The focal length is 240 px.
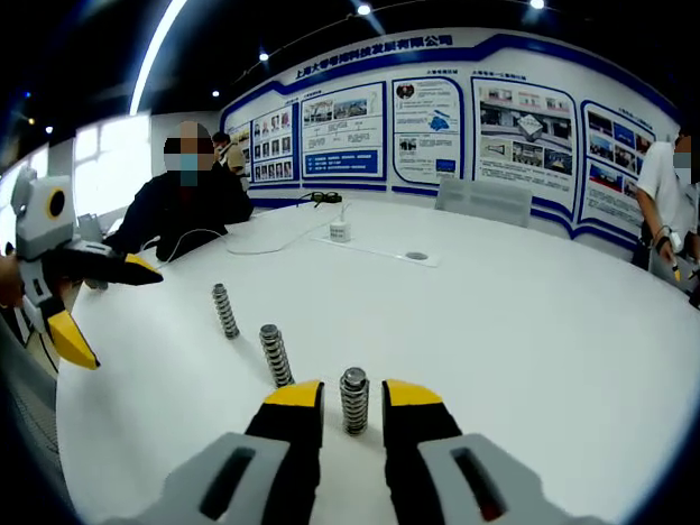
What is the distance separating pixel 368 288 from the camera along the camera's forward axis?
313mm

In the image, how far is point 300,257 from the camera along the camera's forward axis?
42.6cm

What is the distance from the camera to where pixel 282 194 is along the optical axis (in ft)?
10.468

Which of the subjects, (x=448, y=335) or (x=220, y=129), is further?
(x=220, y=129)

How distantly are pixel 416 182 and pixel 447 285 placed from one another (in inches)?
77.42

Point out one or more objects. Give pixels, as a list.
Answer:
- wall banner (371,52)

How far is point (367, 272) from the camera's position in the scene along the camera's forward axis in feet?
1.193

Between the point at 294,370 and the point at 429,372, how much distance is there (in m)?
0.114

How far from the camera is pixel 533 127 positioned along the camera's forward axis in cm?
122.9

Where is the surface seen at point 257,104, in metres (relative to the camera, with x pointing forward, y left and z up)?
(2.887, 1.453, 2.481)

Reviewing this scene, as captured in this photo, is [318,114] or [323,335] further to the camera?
[318,114]

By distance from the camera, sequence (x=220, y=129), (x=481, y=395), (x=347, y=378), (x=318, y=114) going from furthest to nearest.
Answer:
(x=220, y=129) → (x=318, y=114) → (x=481, y=395) → (x=347, y=378)

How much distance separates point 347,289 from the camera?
0.311m

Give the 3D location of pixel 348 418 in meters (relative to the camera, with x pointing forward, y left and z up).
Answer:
(0.119, 0.001, -0.094)

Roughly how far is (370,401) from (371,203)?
36.83 inches

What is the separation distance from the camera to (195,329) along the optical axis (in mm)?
222

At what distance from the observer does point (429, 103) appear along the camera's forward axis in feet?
5.531

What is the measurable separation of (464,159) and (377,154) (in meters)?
0.868
